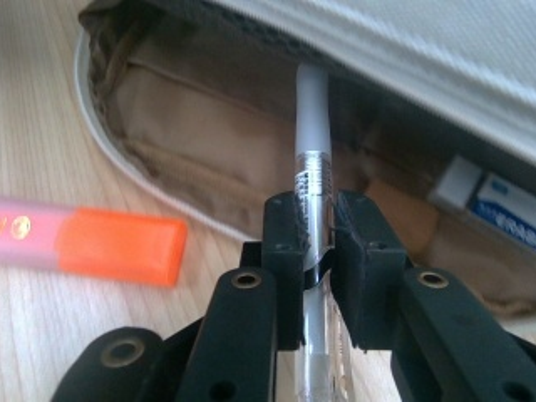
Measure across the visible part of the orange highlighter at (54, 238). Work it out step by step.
Physical size ≈ 2.2 cm
Edge pixels: (51, 268), (59, 206)
Apparent size = √((59 − 51)² + (268 − 206)²) = 63 px
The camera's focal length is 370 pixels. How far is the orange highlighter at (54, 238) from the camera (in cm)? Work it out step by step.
Distance = focal length × physical size / apparent size = 370 × 2.2 / 63 = 12.9 cm
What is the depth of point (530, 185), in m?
0.125
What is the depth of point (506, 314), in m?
0.120
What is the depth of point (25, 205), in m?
0.134
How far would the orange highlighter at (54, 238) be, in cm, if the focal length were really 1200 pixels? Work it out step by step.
Distance = focal length × physical size / apparent size = 1200 × 2.2 / 63 = 41.9 cm
